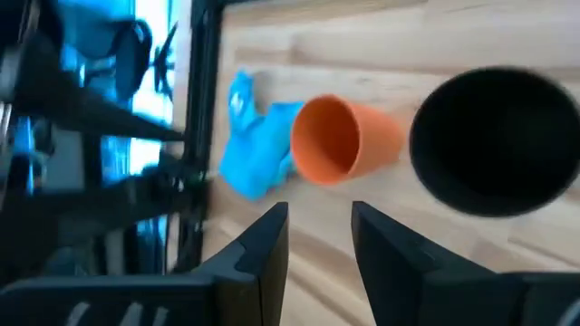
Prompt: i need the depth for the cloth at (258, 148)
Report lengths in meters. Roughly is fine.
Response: ~0.40 meters

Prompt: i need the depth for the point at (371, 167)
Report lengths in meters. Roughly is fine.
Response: ~0.28 meters

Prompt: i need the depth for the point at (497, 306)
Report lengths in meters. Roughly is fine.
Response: ~0.04 meters

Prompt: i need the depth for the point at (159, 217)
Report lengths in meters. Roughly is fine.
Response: ~0.55 meters

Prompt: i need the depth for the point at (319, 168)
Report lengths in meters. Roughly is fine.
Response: ~0.30 meters

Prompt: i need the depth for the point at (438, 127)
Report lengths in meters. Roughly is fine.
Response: ~0.19 meters

